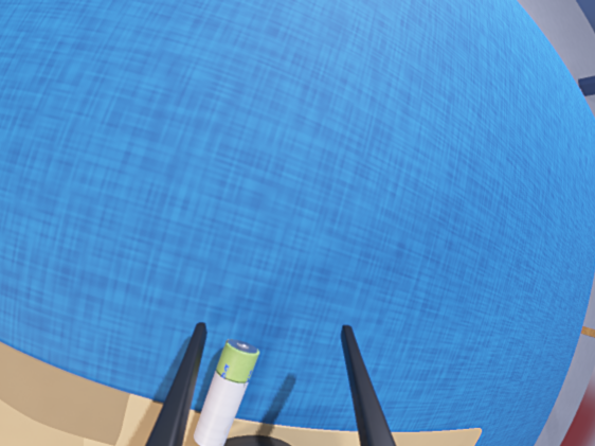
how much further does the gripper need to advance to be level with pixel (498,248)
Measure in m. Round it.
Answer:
0.07
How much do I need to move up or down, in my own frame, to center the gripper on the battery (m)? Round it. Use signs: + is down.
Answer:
+0.02
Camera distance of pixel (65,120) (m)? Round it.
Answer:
0.10
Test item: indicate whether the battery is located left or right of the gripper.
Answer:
left
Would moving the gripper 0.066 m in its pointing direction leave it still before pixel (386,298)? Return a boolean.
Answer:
False
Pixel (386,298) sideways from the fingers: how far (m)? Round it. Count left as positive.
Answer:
-0.06
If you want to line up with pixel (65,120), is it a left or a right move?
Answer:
left
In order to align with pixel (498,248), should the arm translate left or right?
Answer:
right
